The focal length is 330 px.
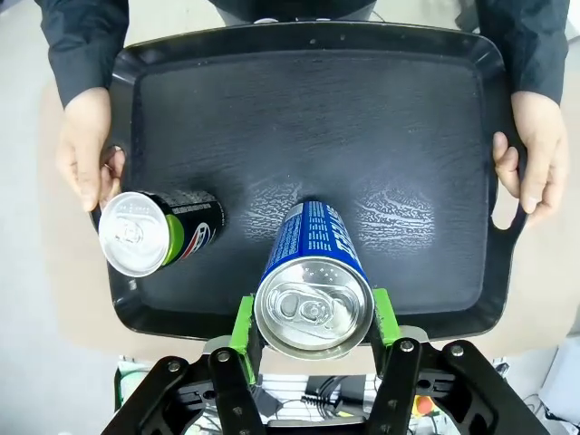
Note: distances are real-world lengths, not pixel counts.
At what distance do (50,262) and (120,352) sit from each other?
0.820ft

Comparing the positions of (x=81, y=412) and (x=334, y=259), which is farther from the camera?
(x=81, y=412)

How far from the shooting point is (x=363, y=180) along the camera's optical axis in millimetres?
334

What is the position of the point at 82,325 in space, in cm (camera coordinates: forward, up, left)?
(59.8, -22.9, 45.5)

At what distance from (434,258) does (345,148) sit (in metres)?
0.156

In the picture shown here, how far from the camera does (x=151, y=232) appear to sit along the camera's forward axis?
0.707 ft

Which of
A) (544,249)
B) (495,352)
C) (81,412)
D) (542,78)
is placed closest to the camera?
(542,78)

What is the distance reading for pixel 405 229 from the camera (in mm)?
337

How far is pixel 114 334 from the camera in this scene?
1.945 feet

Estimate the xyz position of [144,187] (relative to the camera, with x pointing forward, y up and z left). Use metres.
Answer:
(0.352, 0.040, 0.167)

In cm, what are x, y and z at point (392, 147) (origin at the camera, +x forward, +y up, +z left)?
(32.6, 7.8, -10.8)

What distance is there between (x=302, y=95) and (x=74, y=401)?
2490 mm

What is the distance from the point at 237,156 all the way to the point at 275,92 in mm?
78

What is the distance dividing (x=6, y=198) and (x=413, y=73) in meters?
2.212

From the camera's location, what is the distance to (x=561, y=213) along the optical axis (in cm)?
49.0

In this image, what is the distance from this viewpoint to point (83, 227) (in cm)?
55.7

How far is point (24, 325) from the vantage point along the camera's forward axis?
1637 mm

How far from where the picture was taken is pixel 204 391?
98 millimetres

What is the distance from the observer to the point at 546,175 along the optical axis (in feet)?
0.773

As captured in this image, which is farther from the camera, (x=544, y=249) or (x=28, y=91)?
(x=28, y=91)

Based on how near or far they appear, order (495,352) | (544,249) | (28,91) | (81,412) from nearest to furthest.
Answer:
(544,249), (495,352), (28,91), (81,412)

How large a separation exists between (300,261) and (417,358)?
0.057m

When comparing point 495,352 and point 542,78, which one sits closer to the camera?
point 542,78
